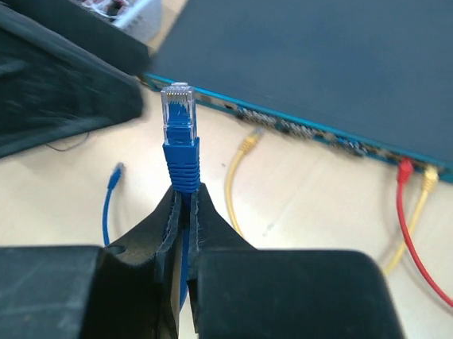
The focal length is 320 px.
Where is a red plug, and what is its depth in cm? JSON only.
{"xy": [406, 168], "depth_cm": 37.0}
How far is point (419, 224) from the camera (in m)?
0.372
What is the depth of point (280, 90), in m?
0.419
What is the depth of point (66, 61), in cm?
8.8
